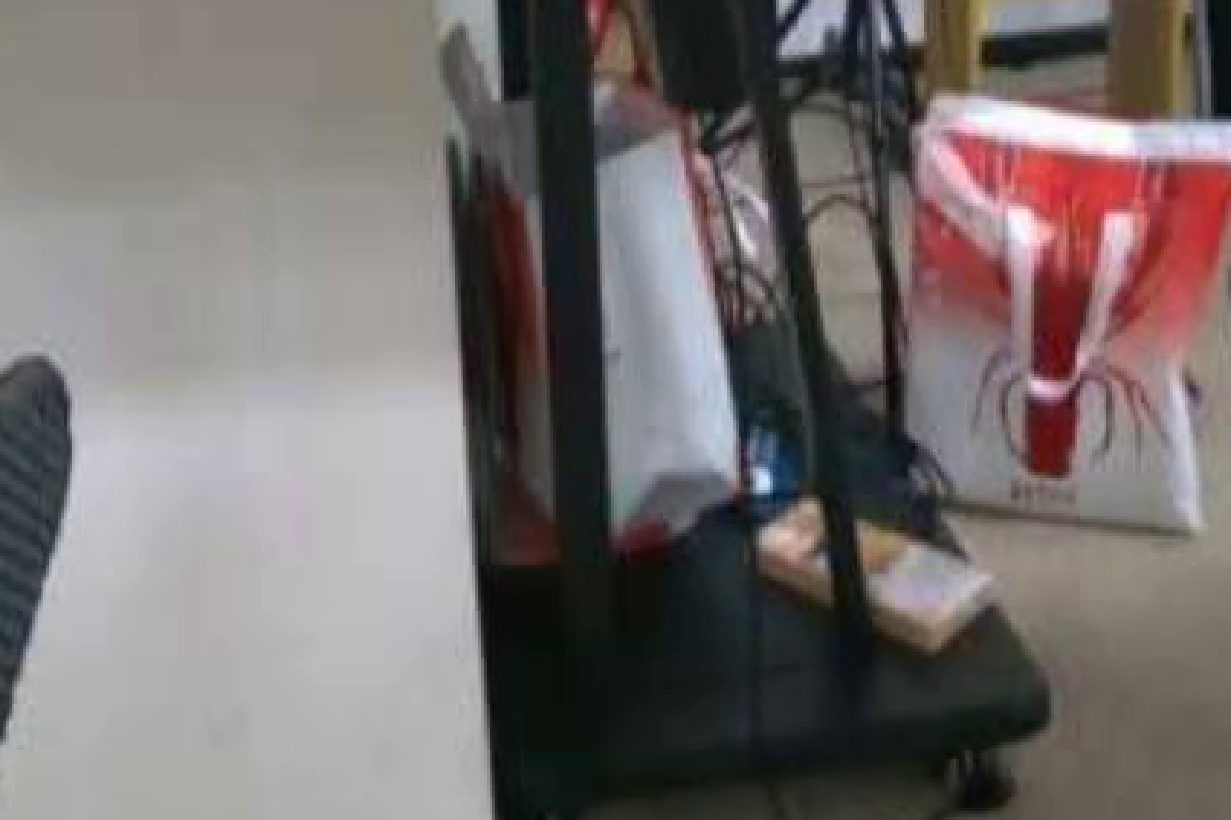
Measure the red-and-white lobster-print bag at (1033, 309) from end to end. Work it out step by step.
Real span ≈ 26.5 cm
Opposite edges: (913, 298), (1198, 326)
Apparent span = √((1198 - 913)² + (326 - 298)²) = 286 px
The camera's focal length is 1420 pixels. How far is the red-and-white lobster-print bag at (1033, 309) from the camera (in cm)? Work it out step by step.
Distance from the camera = focal length × real span / apparent span = 1420 × 26.5 / 286 = 131.6 cm
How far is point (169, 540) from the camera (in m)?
0.906
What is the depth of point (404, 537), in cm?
92.3
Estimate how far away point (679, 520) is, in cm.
123.6
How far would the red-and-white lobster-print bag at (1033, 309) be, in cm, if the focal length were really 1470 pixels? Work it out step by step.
Distance from the camera = focal length × real span / apparent span = 1470 × 26.5 / 286 = 136.2 cm
